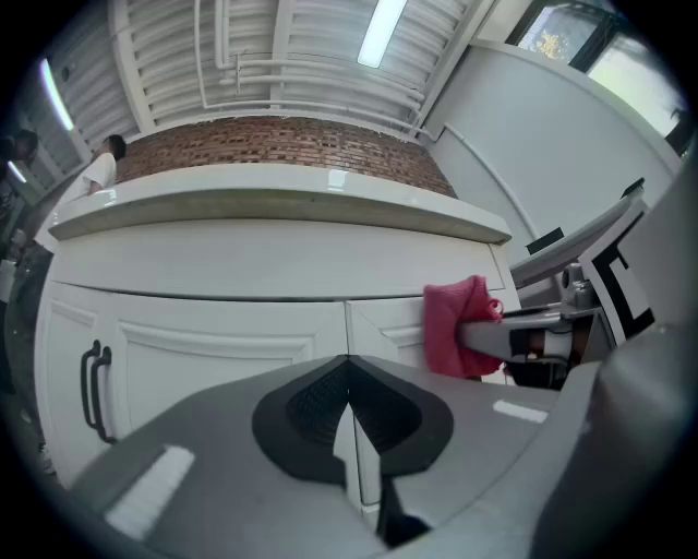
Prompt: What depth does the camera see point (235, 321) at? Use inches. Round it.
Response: 5

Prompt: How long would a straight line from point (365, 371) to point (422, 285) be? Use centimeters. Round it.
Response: 14

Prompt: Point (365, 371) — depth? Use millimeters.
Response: 85

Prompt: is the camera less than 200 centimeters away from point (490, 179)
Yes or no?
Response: yes

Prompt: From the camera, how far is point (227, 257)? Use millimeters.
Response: 145

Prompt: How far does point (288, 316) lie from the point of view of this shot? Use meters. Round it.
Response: 0.14

